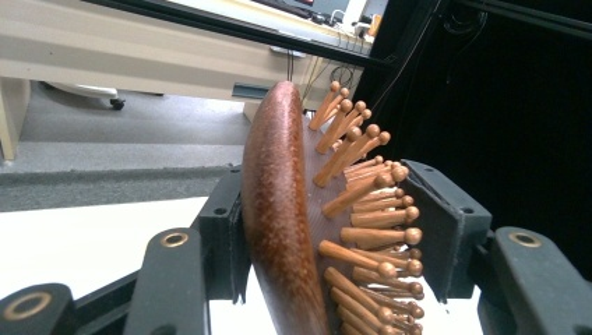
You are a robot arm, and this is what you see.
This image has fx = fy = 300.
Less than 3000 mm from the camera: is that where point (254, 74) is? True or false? True.
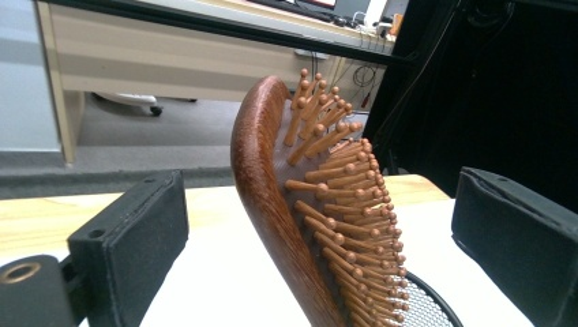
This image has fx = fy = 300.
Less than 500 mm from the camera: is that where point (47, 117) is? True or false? False.
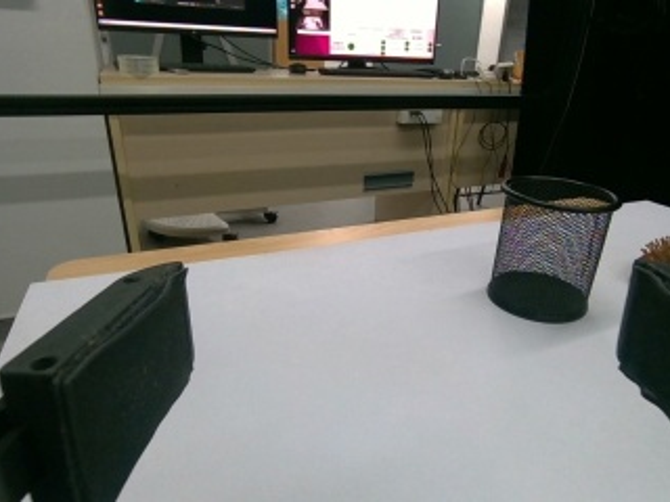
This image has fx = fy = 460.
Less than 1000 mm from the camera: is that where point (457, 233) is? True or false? True.
